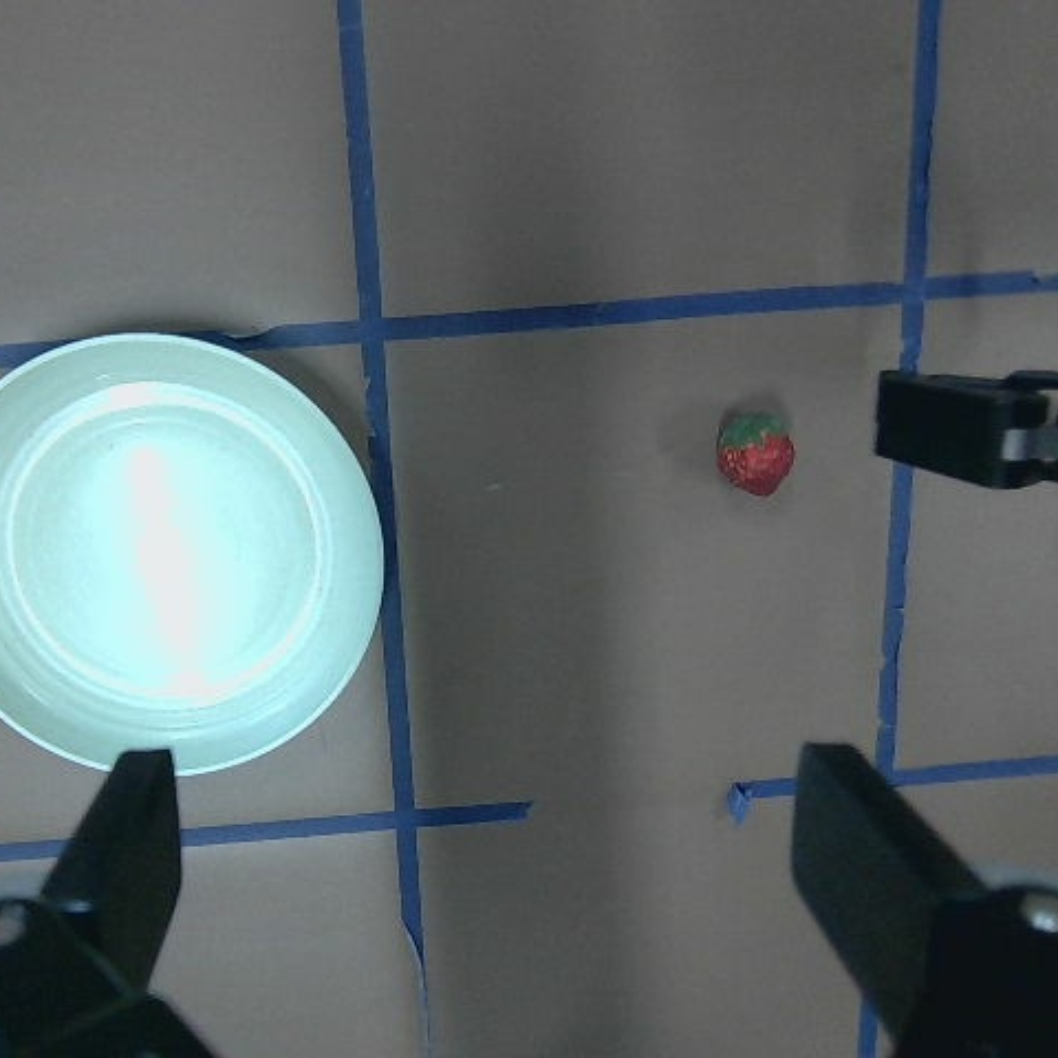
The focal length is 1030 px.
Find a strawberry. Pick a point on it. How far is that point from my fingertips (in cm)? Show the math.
Where the fingertips would meet: at (484, 776), depth ≈ 15.9 cm
Strawberry: at (752, 446), depth ≈ 43.9 cm
Forward = object depth − fingertip depth = 43.9 − 15.9 = 28.0 cm
Right of the fingertips ≈ 13.4 cm
Down from the fingertips ≈ -7.2 cm
Distance = √(forward² + right² + down²) = √(28.0² + 13.4² + (-7.2)²) = 31.9 cm
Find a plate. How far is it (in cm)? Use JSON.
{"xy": [150, 541], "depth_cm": 45.8}
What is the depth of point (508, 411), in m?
0.457
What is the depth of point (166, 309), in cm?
44.0
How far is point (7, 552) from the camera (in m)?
0.454
